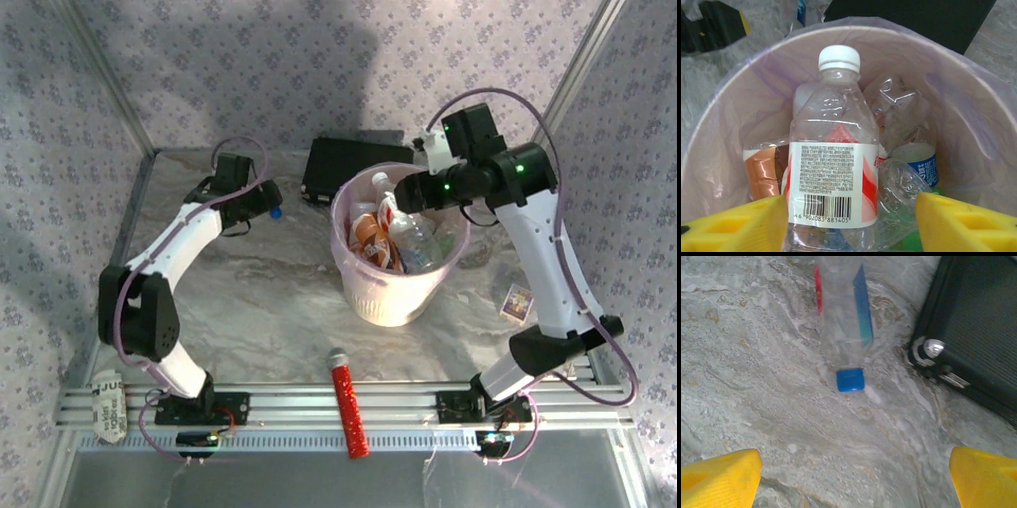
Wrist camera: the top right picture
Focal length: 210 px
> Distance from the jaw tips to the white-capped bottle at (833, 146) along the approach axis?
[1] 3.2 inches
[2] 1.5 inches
2
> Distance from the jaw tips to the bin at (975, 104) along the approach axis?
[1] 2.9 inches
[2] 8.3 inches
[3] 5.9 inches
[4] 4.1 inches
1
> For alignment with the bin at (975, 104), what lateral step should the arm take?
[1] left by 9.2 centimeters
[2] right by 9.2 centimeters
2
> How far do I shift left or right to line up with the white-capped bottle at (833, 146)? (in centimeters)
left by 1.1 centimeters
